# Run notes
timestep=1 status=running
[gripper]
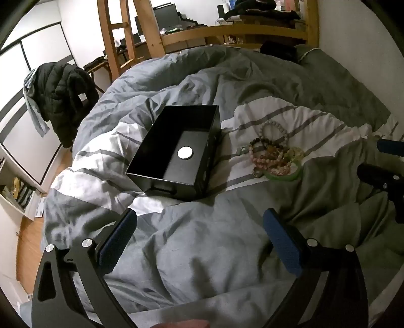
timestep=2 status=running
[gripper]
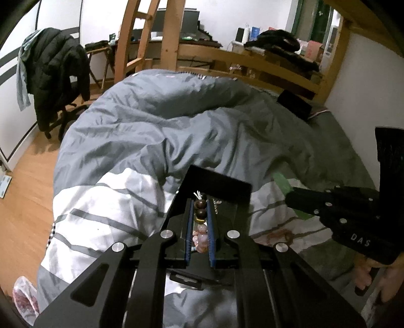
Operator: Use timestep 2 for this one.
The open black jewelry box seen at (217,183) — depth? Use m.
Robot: 0.283 m.
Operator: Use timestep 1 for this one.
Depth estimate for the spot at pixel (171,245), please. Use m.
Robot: 0.173 m.
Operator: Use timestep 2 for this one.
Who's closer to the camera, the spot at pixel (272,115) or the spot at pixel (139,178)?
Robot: The spot at pixel (139,178).
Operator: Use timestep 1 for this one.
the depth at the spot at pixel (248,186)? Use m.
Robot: 0.221 m.
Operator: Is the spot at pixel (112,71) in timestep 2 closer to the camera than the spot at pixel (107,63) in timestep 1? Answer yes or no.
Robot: No.
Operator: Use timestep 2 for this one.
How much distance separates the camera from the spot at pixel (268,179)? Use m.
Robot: 0.303 m.
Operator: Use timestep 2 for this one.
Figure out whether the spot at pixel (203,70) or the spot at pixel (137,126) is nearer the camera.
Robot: The spot at pixel (137,126).
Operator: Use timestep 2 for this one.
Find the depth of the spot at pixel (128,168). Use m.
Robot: 0.239 m.
